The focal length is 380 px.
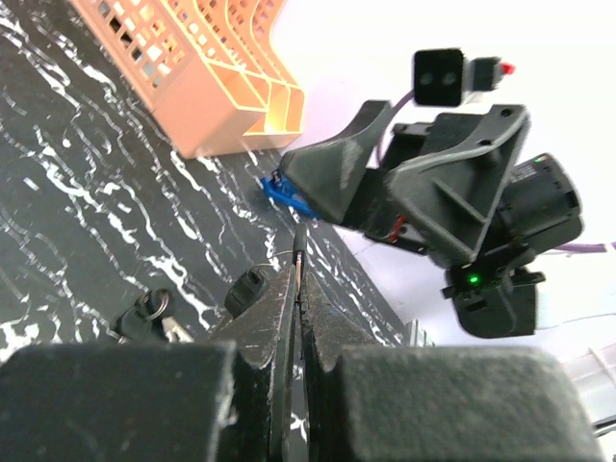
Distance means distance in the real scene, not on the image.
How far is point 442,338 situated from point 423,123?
1.873ft

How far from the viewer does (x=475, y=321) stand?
32.3cm

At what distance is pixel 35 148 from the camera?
27.6cm

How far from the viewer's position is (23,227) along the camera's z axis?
9.33 inches

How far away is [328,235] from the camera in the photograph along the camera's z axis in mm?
643

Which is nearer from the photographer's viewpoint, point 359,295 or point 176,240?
point 176,240

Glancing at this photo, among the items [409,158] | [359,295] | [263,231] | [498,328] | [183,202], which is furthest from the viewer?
[359,295]

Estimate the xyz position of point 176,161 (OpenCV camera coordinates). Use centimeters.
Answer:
(-13.6, -7.9, 41.1)

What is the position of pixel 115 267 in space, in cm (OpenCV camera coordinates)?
(-13.6, 2.5, 27.5)

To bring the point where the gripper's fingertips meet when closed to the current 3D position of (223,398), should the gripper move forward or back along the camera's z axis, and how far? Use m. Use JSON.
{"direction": "back", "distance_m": 0.113}

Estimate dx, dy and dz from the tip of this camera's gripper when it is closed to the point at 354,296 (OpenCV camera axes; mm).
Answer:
(85, 79, 438)

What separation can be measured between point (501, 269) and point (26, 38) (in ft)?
1.506

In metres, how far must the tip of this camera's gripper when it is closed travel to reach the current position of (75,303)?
0.168

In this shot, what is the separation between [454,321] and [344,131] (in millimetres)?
582

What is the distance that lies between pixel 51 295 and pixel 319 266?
36.5cm

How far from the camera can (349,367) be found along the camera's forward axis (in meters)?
0.033

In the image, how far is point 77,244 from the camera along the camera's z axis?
260mm

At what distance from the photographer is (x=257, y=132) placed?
1.741 ft

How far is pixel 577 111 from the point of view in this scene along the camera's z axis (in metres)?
0.561

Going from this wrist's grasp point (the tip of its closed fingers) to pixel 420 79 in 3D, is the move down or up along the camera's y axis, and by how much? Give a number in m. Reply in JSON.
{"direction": "up", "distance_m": 0.137}

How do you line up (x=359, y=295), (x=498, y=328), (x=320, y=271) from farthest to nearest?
(x=359, y=295)
(x=320, y=271)
(x=498, y=328)

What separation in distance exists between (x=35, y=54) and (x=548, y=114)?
66.5cm

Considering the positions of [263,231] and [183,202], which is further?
[263,231]

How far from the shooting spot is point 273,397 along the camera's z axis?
0.219 feet

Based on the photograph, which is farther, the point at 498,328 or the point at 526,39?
the point at 526,39

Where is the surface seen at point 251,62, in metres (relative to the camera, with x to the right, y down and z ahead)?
(-0.071, -0.245, 0.538)

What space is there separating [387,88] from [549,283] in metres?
0.445
